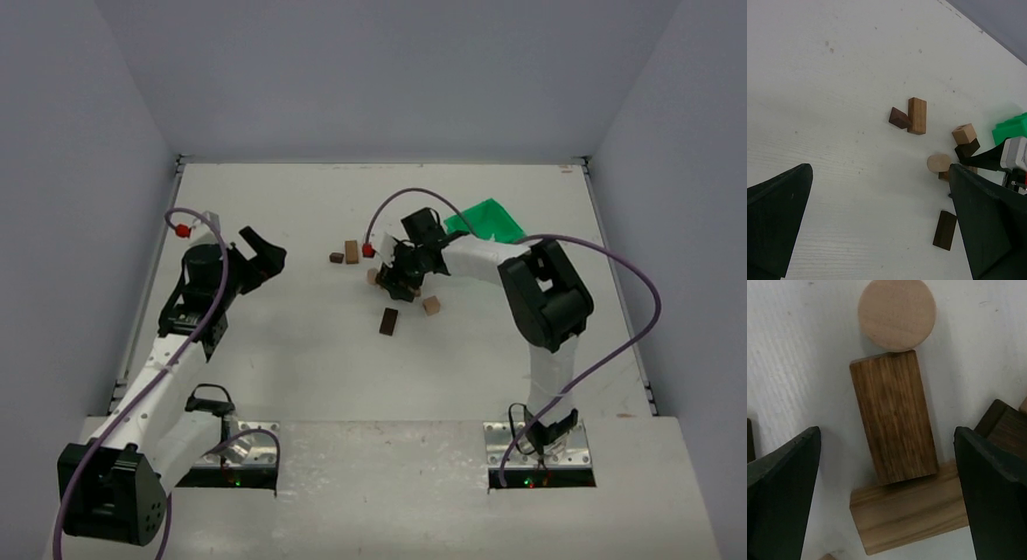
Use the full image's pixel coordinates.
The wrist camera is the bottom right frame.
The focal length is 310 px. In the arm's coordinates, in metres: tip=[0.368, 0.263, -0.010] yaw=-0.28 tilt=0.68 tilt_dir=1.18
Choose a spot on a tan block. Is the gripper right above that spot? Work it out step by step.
Tan block: pixel (907, 513)
Spot straight below the gripper: (890, 425)
Offset right in the image: about 0.007 m
Offset up in the image: about -0.041 m
Image right, in the arm's axes = (cos(yaw), sin(yaw)) = (cos(-0.28), sin(-0.28)) = (0.961, -0.276)
Image up, in the arm's axes = (-sin(yaw), cos(yaw)) = (0.276, 0.961)
Move = offset right * image right + offset up * image up = 0.007 * (0.961, -0.276) + (-0.041) * (0.276, 0.961) = (-0.005, -0.041) m
New position = tip + move = (0.368, 0.263) + (-0.005, -0.041) = (0.363, 0.222) m
Distance to move = sqrt((-0.005)^2 + (-0.041)^2) = 0.041 m
Lined up (within 0.02 m)? 0.041 >= 0.02, so no
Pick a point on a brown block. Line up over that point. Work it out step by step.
Brown block: pixel (894, 416)
Spot straight below the gripper: (890, 425)
Offset right in the image: about 0.001 m
Offset up in the image: about 0.008 m
Image right, in the arm's axes = (cos(yaw), sin(yaw)) = (cos(-0.28), sin(-0.28)) = (0.961, -0.276)
Image up, in the arm's axes = (-sin(yaw), cos(yaw)) = (0.276, 0.961)
Move = offset right * image right + offset up * image up = 0.001 * (0.961, -0.276) + 0.008 * (0.276, 0.961) = (0.003, 0.007) m
New position = tip + move = (0.368, 0.263) + (0.003, 0.007) = (0.371, 0.270) m
Distance to move = sqrt(0.003^2 + 0.007^2) = 0.008 m
Lined up before moving (within 0.02 m)? 0.008 < 0.02, so yes
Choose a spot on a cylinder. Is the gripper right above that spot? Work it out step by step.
Cylinder: pixel (896, 310)
Spot straight below the gripper: (890, 425)
Offset right in the image: about 0.001 m
Offset up in the image: about 0.052 m
Image right, in the arm's axes = (cos(yaw), sin(yaw)) = (cos(-0.28), sin(-0.28)) = (0.961, -0.276)
Image up, in the arm's axes = (-sin(yaw), cos(yaw)) = (0.276, 0.961)
Move = offset right * image right + offset up * image up = 0.001 * (0.961, -0.276) + 0.052 * (0.276, 0.961) = (0.015, 0.050) m
New position = tip + move = (0.368, 0.263) + (0.015, 0.050) = (0.383, 0.313) m
Distance to move = sqrt(0.015^2 + 0.050^2) = 0.052 m
Lined up (within 0.02 m)? 0.052 >= 0.02, so no
